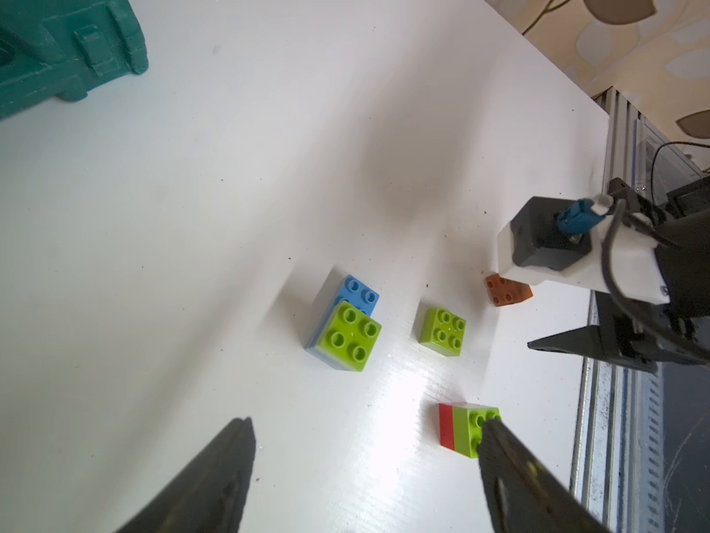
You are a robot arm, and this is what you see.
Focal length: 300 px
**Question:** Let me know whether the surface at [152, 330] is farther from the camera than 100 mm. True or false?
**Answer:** True.

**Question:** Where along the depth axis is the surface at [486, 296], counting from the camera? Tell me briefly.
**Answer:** The surface at [486, 296] is at a depth of 305 mm.

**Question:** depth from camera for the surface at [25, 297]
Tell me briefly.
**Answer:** The depth of the surface at [25, 297] is 191 mm.

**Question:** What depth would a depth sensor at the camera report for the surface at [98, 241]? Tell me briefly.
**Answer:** The depth of the surface at [98, 241] is 210 mm.

